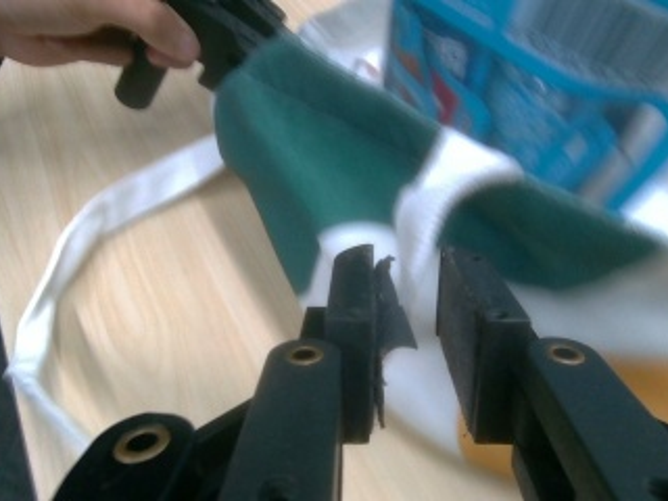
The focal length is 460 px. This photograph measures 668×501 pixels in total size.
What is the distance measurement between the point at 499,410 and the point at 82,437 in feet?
0.72

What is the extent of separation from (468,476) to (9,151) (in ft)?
1.16

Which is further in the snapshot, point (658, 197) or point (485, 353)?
point (658, 197)

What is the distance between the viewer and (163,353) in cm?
24.6

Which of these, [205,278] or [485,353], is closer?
[485,353]

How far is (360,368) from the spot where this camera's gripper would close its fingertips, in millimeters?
41

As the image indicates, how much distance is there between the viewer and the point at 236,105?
0.649ft

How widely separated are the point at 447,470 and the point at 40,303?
0.771 feet

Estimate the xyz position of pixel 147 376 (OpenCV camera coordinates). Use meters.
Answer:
(-0.096, 0.065, 0.240)

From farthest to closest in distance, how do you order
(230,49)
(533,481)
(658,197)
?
1. (658,197)
2. (230,49)
3. (533,481)

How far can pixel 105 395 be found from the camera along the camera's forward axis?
23.6cm

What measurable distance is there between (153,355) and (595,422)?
0.23m

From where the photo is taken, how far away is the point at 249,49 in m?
0.23

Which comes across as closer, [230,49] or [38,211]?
[230,49]

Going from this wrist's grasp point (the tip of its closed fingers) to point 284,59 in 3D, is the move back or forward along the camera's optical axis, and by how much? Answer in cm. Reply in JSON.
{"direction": "forward", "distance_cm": 7.6}

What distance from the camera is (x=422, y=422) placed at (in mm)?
216

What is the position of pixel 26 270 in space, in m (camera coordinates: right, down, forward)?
(-0.179, 0.012, 0.276)

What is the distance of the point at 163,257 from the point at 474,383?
0.24 metres

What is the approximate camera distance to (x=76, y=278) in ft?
0.89

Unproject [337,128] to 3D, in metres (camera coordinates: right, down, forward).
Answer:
(0.002, -0.050, 0.185)

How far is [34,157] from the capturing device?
0.32 metres

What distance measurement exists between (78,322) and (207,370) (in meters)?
0.08

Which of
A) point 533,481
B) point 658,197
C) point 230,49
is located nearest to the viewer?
point 533,481

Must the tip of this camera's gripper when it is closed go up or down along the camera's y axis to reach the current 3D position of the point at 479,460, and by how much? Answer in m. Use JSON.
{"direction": "down", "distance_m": 0.093}

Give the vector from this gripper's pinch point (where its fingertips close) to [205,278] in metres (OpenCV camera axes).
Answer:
(-0.090, 0.010, 0.156)

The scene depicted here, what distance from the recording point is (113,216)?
29.3cm

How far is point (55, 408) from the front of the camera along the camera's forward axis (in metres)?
0.23
